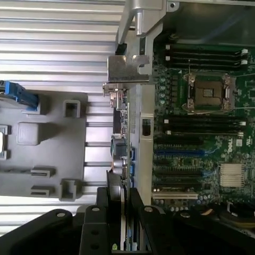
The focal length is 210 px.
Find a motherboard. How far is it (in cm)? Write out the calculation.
Position in the image: (208, 128)
Edge pixels: (212, 45), (212, 202)
Size in the image = 202 - 45 = 157 px
Physical size ≈ 30.3 cm
Depth = focal length · physical size / size in the image = 210 · 30.3 / 157 = 40.5 cm
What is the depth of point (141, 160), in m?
0.245
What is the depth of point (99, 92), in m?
0.414
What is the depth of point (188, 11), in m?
0.274
